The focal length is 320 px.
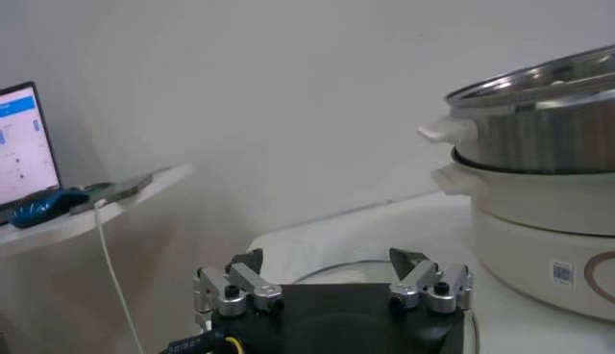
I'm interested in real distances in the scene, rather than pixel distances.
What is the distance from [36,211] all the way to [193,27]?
0.444 m

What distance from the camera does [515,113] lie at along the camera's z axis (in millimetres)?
269

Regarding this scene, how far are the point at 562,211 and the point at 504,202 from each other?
0.170 feet

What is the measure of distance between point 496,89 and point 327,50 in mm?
329

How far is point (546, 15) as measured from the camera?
0.585 m

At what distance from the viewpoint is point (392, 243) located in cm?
52.9

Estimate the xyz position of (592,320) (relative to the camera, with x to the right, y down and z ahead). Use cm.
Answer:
(25.9, 12.9, 28.8)

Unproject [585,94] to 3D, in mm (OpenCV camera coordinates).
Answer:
(201, -62, 228)

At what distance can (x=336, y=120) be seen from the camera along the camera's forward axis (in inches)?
26.41

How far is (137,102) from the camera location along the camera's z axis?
69.5 centimetres

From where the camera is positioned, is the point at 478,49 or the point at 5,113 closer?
the point at 478,49

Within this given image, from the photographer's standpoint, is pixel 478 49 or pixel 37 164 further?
pixel 37 164

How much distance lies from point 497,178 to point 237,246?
23.83 inches

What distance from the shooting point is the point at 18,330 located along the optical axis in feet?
2.927

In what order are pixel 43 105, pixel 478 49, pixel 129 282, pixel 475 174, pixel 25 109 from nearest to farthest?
pixel 475 174
pixel 478 49
pixel 25 109
pixel 43 105
pixel 129 282

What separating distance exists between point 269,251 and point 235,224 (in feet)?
0.504

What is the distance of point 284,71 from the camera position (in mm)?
653

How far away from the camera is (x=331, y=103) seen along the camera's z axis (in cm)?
66.2

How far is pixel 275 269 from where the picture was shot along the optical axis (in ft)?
1.818

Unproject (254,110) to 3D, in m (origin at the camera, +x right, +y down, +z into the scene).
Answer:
(-0.121, -0.150, 0.678)

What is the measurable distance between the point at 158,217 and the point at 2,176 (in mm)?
320

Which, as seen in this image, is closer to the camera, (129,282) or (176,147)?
(176,147)

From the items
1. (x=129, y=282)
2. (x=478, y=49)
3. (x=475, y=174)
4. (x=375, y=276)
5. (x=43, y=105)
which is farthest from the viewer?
(x=129, y=282)
